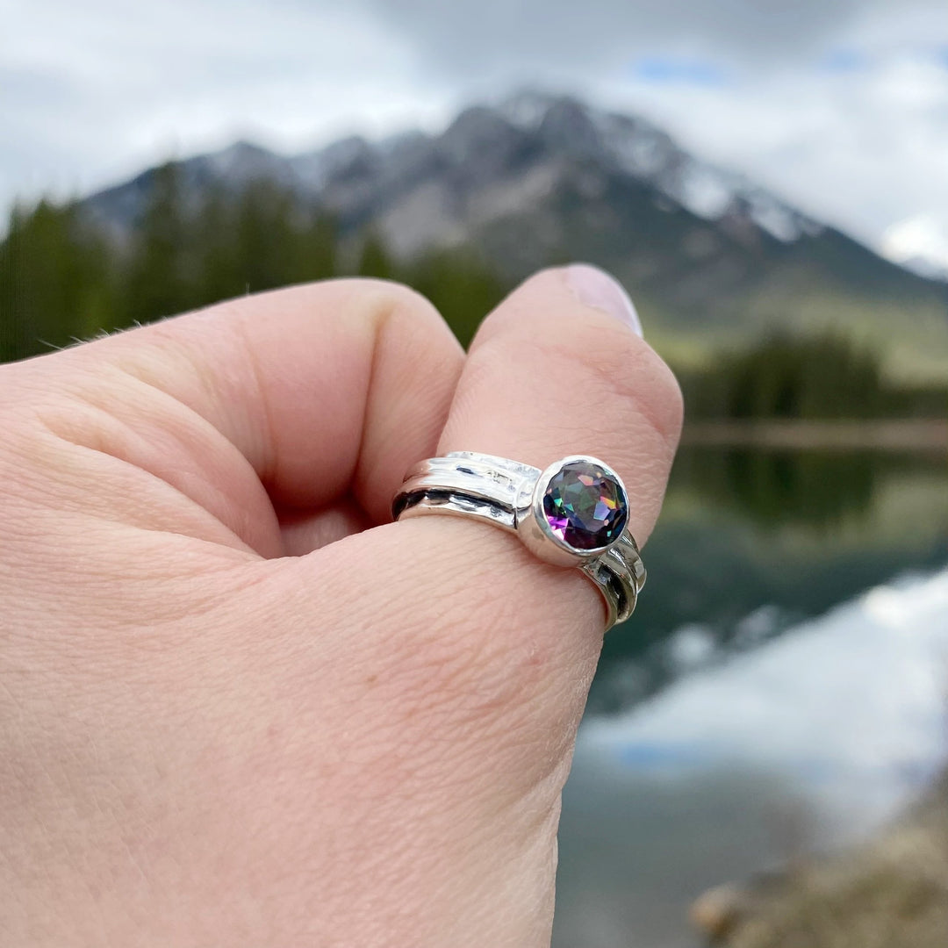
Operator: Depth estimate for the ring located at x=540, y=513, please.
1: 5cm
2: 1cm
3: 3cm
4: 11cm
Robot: 4
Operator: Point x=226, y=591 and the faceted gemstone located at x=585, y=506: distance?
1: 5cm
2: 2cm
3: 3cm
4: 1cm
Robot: 3
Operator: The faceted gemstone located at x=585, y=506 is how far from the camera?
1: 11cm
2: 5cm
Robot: 1
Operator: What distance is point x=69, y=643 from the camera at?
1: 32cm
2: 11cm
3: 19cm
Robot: 2
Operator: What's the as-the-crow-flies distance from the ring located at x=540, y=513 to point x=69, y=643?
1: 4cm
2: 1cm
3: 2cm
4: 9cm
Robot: 1
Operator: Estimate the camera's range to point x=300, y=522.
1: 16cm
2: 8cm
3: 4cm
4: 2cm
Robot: 1
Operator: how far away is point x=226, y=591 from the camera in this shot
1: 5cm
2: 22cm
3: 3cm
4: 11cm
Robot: 4
